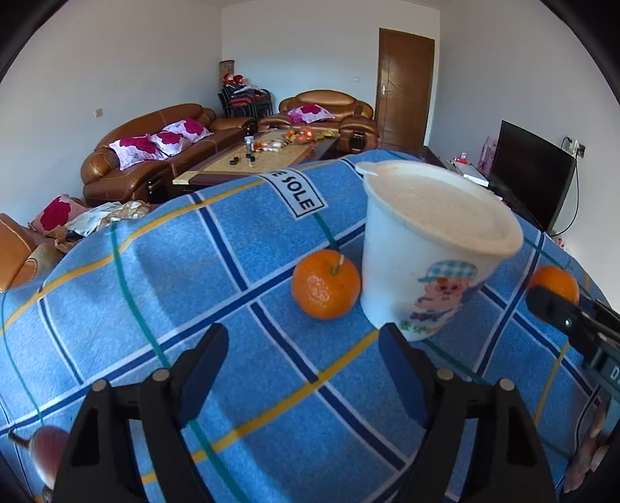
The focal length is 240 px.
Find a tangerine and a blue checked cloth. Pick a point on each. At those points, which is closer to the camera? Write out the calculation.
Tangerine: at (326, 283), depth ≈ 14.7 cm
Blue checked cloth: at (304, 418), depth ≈ 11.4 cm
Depths: 11.4 < 14.7
Answer: blue checked cloth
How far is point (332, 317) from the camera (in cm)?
15.8
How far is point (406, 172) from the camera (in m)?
0.133
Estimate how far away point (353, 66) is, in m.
2.644
